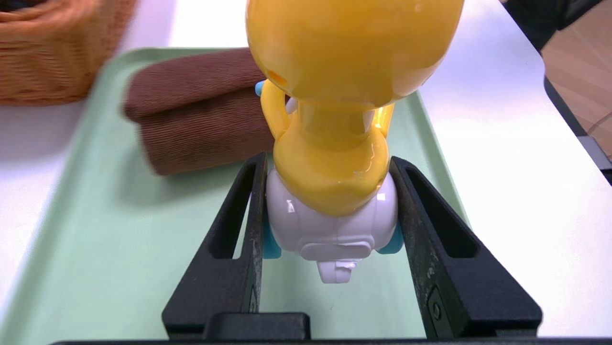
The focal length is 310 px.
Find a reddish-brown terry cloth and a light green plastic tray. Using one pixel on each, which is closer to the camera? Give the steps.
Reddish-brown terry cloth: at (192, 103), depth ≈ 17.8 cm
Light green plastic tray: at (128, 219), depth ≈ 20.2 cm
Comparison: 17.8 < 20.2
Closer: reddish-brown terry cloth
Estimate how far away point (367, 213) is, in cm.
11.2
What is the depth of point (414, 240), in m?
0.104
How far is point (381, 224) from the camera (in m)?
0.114
